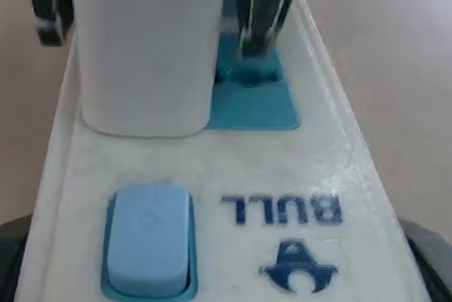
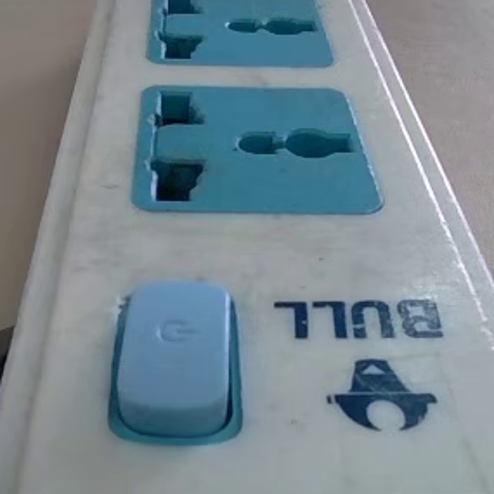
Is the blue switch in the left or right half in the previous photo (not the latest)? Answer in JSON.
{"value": "left"}
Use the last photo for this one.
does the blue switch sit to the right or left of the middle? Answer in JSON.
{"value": "left"}
